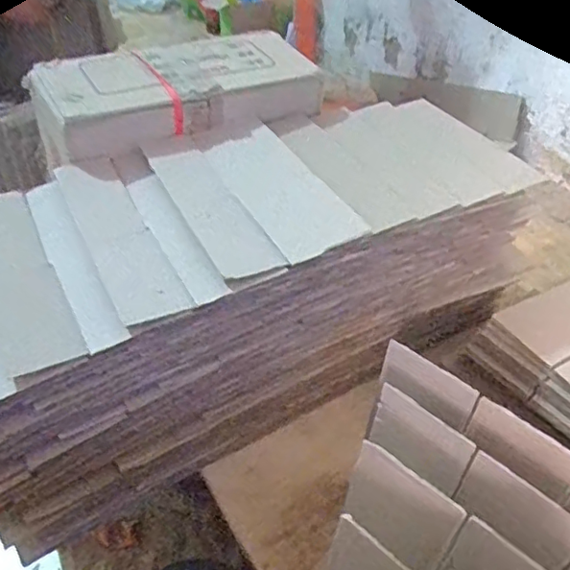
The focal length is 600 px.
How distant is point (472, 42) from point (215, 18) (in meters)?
0.733

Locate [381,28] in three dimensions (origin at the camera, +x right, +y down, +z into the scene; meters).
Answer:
(0.197, -0.524, 1.218)

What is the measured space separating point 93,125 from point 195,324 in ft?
0.755

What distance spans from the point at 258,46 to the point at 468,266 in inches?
12.87

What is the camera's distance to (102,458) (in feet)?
1.596

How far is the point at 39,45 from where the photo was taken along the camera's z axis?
3.205 feet

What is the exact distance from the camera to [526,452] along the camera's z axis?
417 millimetres

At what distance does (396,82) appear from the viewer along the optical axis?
49.15 inches

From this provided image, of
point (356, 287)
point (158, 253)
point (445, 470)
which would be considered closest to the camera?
point (445, 470)

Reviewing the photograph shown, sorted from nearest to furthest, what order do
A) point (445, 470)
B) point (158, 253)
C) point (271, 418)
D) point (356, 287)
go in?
point (445, 470), point (158, 253), point (356, 287), point (271, 418)

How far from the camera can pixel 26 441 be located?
17.03 inches

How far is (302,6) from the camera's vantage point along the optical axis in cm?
117.0

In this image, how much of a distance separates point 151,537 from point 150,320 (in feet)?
1.055

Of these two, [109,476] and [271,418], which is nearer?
[109,476]

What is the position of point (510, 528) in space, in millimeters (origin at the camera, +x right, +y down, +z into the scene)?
(152, 164, 402)

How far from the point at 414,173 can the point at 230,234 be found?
204 millimetres

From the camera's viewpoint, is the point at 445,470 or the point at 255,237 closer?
the point at 445,470

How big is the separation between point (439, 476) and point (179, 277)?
24.4 centimetres

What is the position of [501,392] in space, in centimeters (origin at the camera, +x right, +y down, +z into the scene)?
(21.7, 10.8, 59.9)

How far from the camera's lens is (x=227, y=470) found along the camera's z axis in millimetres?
610

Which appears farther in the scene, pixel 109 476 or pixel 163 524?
pixel 163 524

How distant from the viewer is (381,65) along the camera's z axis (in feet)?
4.110

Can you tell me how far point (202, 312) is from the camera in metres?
0.452
